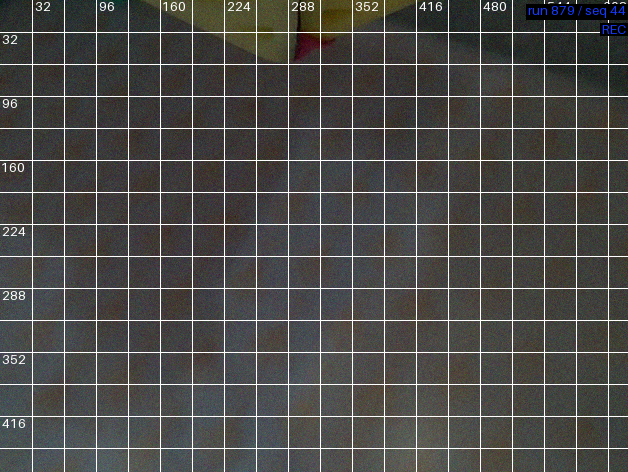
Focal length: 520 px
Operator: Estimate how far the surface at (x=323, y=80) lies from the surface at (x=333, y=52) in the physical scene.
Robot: Around 0.059m, point to point.
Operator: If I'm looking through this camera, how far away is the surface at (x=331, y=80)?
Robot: Around 0.820m.
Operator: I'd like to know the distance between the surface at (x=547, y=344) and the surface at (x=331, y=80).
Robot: Straight line: 0.491m.
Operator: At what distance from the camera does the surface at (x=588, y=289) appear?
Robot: The surface at (x=588, y=289) sits about 0.651m away.
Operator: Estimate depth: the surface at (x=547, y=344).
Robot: 0.626m from the camera.
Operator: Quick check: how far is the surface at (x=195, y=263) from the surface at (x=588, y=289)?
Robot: ~0.505m
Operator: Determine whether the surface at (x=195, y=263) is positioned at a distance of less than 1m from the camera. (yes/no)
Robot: yes
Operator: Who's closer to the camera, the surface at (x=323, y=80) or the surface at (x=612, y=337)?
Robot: The surface at (x=612, y=337) is closer.
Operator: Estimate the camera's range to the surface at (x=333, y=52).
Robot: It's 0.843m away.
